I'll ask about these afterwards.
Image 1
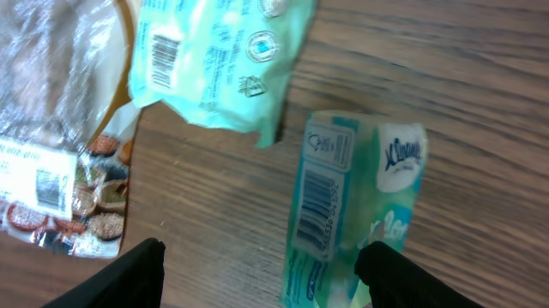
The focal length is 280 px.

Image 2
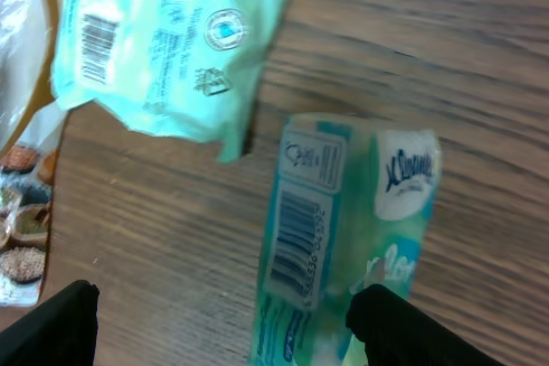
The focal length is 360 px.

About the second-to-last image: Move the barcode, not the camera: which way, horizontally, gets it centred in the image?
right
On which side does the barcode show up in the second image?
left
